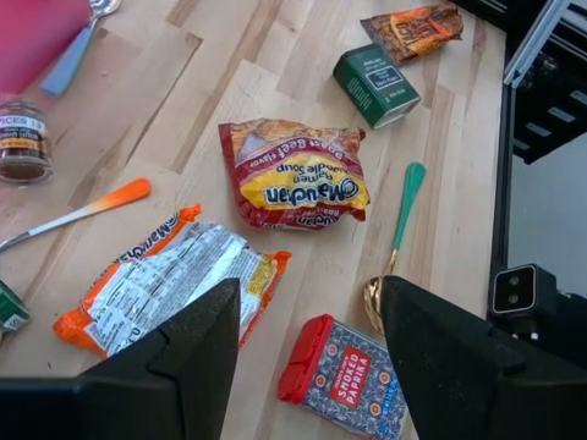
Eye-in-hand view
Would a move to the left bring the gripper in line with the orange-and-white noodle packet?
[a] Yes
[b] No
a
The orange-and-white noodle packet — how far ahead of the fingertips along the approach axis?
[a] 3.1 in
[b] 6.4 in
b
